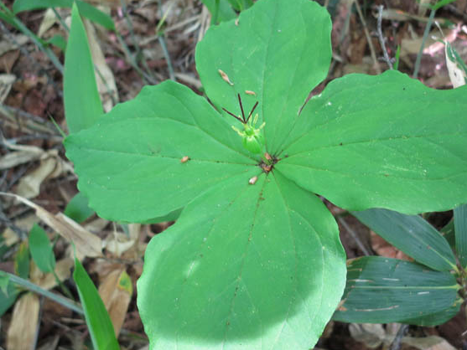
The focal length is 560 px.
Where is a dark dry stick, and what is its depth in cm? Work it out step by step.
Location: (381, 37)
Edge pixels: (377, 6), (390, 69)
Size in the image = √((390 − 377)² + (69 − 6)²) = 64 px
Real size ≈ 3.3 cm
Distance = focal length × real size / size in the image = 560 × 3.3 / 64 = 28.9 cm
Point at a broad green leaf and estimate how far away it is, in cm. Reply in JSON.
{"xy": [401, 143], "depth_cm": 20.8}
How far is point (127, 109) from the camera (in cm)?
23.9
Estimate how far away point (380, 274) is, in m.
0.24
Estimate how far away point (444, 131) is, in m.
0.20
